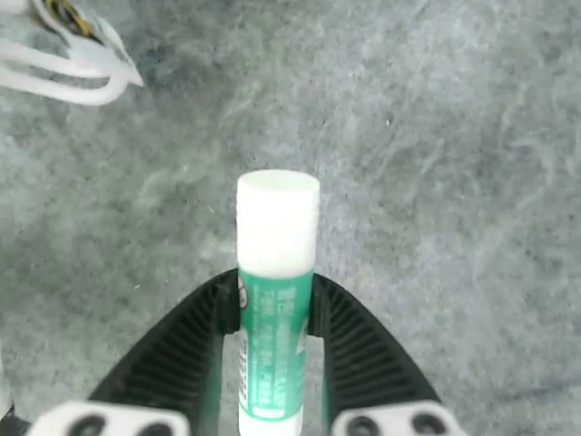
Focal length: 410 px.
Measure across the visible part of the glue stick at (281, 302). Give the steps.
Actual size ≈ 2.1 cm
Edge pixels: (240, 302), (309, 302)
Apparent size = 309 − 240 = 69 px
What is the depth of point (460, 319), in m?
0.22
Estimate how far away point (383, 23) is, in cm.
17.0
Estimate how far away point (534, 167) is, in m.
0.19
